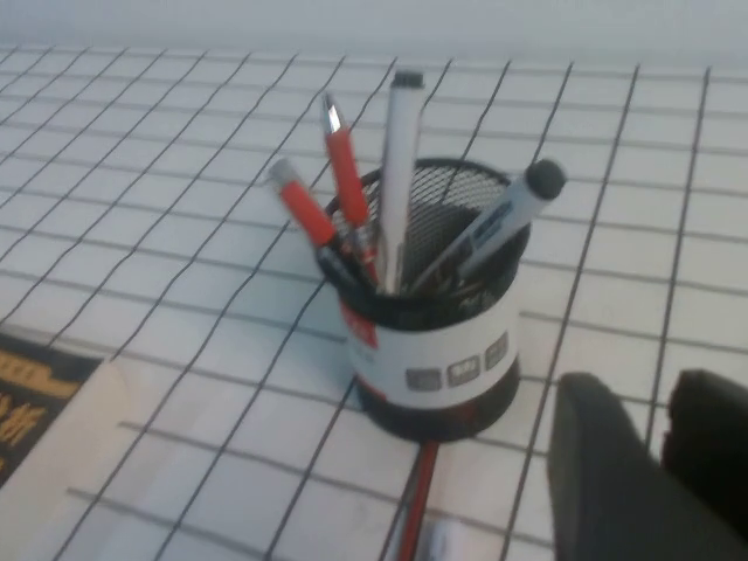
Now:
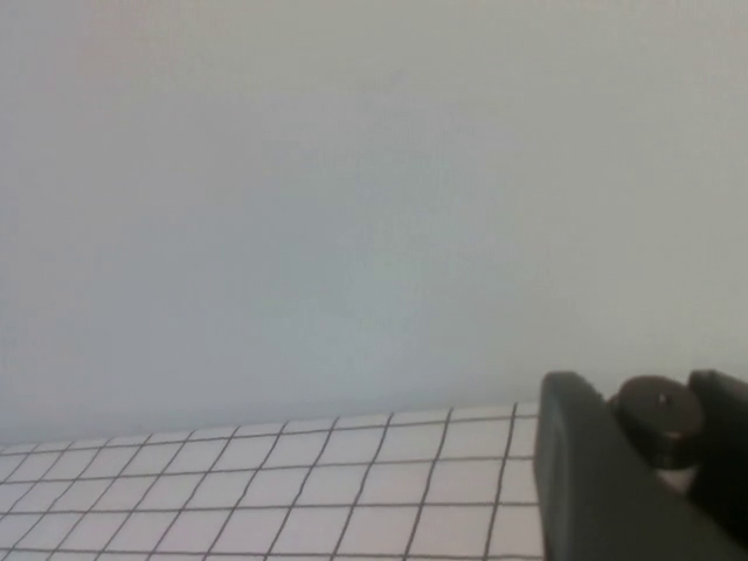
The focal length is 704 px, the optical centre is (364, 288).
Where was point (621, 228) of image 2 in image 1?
out of view
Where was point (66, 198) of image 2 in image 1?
out of view
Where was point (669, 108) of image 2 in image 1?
out of view
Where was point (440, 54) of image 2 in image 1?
out of view
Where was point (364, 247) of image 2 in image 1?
out of view
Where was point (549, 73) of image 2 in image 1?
out of view
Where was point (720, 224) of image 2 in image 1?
out of view
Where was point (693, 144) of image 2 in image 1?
out of view
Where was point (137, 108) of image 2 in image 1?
out of view
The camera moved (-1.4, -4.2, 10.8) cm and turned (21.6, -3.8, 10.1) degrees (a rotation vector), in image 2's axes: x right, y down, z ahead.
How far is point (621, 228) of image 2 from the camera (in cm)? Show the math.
Match in image 1: out of view, so can't triangulate
Depth ≈ 42.8 cm
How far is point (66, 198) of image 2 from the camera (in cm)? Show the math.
Match in image 1: out of view, so can't triangulate
Depth ≈ 55.3 cm
